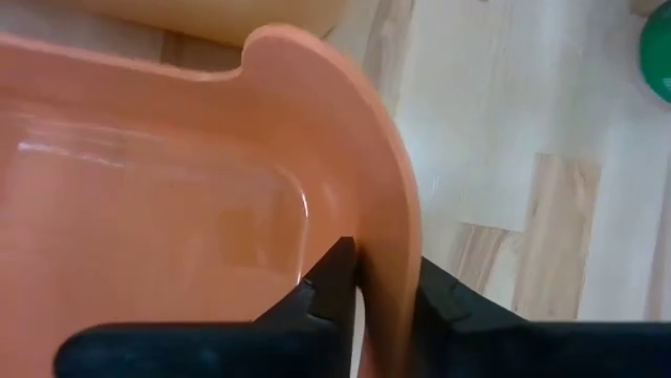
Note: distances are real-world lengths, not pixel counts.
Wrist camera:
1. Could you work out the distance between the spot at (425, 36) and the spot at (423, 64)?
16 millimetres
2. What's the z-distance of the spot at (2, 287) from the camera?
160 millimetres
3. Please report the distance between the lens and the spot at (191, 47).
177 millimetres
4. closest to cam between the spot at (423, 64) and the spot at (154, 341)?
the spot at (154, 341)
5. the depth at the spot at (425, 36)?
189 millimetres
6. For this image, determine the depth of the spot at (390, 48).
187 millimetres
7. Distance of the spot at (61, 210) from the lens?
161 millimetres
